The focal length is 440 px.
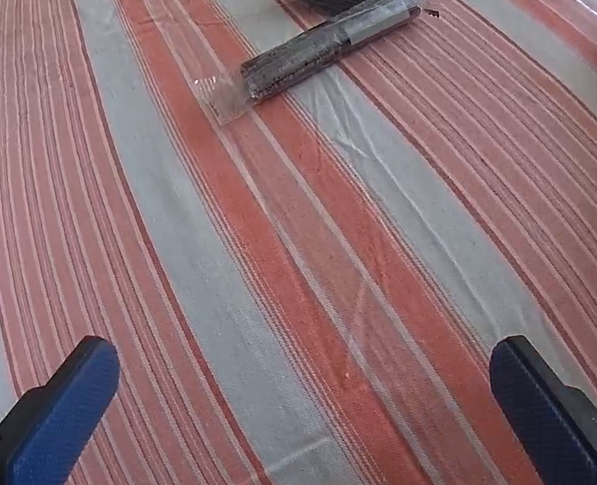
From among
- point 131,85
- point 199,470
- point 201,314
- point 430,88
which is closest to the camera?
point 199,470

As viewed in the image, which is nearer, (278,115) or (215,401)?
(215,401)

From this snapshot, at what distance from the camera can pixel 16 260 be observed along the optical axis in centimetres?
17.1

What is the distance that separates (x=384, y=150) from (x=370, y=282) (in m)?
0.05

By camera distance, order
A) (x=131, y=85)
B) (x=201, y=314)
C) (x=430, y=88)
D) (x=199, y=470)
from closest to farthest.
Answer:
1. (x=199, y=470)
2. (x=201, y=314)
3. (x=430, y=88)
4. (x=131, y=85)

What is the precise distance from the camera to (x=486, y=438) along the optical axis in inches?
4.76

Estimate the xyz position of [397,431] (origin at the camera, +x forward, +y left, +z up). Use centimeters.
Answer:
(12.7, -3.1, -6.0)

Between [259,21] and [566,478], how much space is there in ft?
0.75

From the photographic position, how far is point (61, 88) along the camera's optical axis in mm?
212

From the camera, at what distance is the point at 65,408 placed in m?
0.08

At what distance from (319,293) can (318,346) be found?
0.02 meters

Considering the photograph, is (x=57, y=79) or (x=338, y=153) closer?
(x=338, y=153)

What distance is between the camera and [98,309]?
0.513 ft

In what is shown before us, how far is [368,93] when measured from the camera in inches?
7.03

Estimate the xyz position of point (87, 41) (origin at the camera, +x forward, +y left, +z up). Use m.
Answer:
(0.226, 0.130, 0.121)

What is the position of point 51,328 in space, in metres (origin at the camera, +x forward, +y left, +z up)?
(0.156, 0.100, -0.036)

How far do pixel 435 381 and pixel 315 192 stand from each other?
0.08 m

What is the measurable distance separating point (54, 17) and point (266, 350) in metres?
0.28

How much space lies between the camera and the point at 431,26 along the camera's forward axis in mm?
191

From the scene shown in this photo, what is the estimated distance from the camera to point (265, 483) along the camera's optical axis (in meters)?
0.12

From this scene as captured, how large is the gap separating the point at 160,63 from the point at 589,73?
0.715 ft

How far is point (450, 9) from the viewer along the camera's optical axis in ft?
0.64
